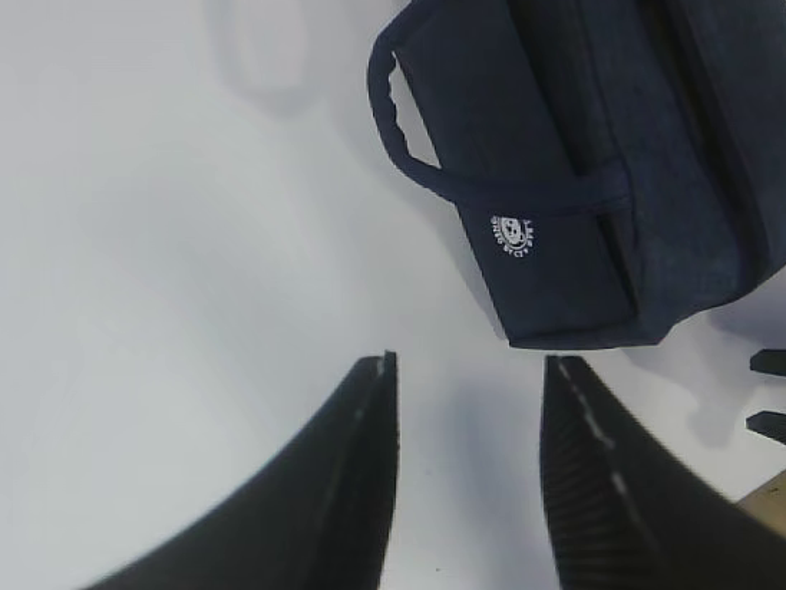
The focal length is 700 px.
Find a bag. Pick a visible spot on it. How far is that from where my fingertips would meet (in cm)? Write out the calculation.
Where the fingertips would meet: at (475, 431), depth: about 12.0 cm
Bag: at (638, 137), depth: about 28.5 cm
Forward = object depth - fingertip depth = 28.5 - 12.0 = 16.5 cm
Right of the fingertips: about 7.0 cm
Down from the fingertips: about -7.0 cm
Straight-line distance = sqrt(forward^2 + right^2 + down^2) = sqrt(16.5^2 + 7.0^2 + (-7.0)^2) = 19.2 cm
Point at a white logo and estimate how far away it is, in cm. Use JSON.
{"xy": [514, 234], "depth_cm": 33.9}
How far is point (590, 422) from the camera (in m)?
0.09
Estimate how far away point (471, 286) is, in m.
0.43
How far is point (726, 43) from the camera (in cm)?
30.0
